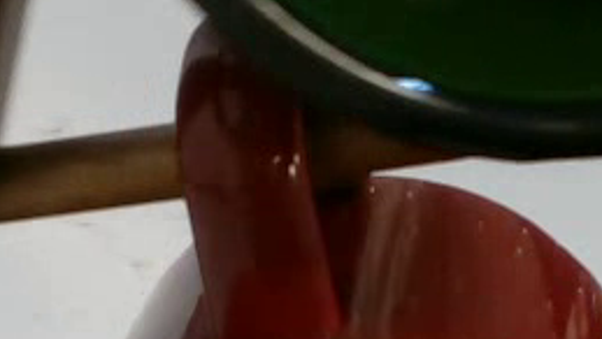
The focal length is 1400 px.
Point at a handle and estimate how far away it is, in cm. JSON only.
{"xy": [242, 138], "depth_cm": 13.1}
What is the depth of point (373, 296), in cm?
14.8
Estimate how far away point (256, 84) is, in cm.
13.2
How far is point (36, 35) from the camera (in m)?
0.552
